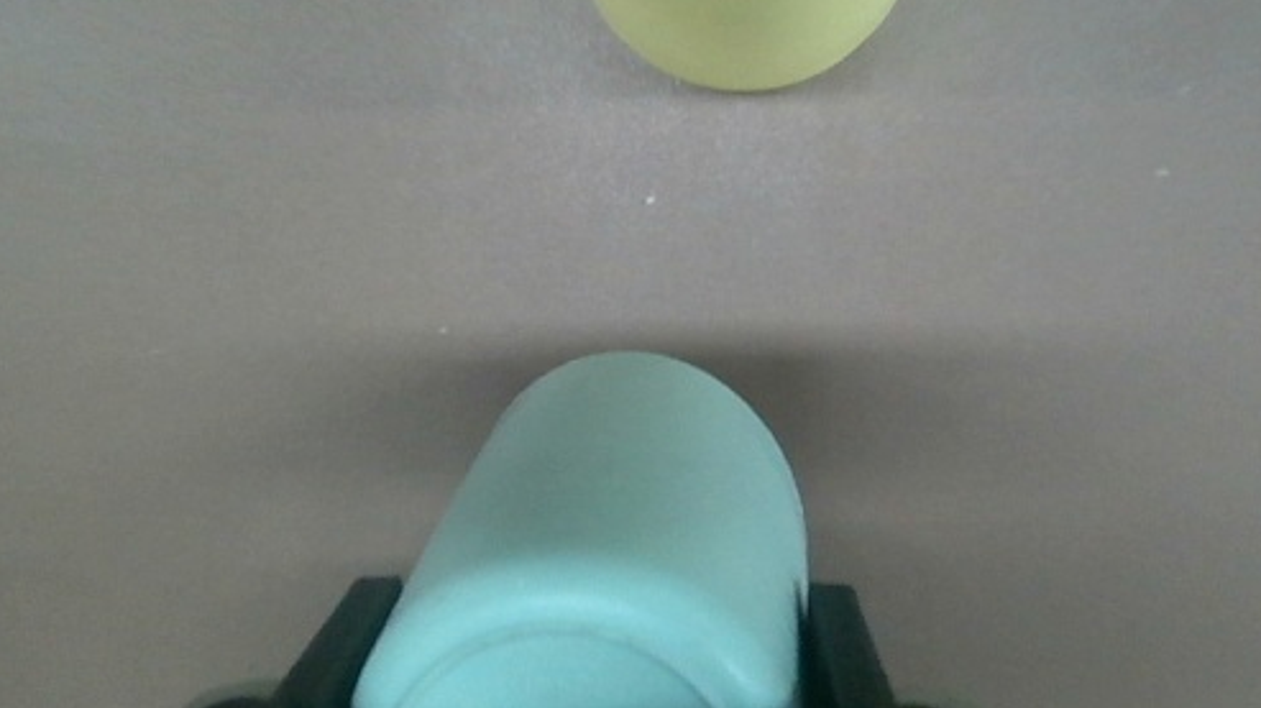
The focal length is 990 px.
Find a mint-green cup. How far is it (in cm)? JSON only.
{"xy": [576, 704], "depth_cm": 11.6}
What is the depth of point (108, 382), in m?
0.23
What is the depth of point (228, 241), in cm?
22.7
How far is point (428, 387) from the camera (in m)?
0.23
